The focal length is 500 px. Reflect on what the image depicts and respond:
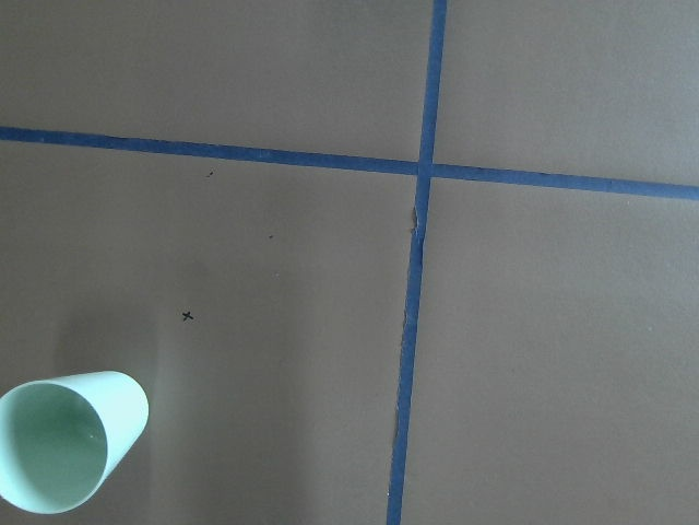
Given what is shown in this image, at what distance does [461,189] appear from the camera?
1.230 feet

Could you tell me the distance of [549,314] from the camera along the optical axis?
1.223 ft

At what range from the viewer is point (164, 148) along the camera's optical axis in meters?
0.376

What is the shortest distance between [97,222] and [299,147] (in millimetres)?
160

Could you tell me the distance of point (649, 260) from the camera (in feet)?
1.225

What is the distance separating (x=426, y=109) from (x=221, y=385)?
0.254m

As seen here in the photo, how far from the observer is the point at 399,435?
37.1 cm

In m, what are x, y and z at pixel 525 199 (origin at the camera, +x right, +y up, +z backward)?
(0.130, 0.045, -0.374)

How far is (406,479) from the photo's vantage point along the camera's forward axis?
37.1 centimetres

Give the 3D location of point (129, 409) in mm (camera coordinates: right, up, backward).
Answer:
(-146, -98, -333)

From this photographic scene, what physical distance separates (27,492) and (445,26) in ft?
1.361

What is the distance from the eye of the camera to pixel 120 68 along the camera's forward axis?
37.7 cm

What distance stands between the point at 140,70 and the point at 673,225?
16.27 inches

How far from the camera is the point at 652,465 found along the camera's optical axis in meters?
0.370

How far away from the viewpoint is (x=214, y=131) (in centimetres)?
37.6

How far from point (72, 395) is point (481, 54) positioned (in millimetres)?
386

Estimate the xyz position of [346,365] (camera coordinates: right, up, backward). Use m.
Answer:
(-0.003, -0.077, -0.372)

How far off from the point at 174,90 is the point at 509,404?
34.0 centimetres
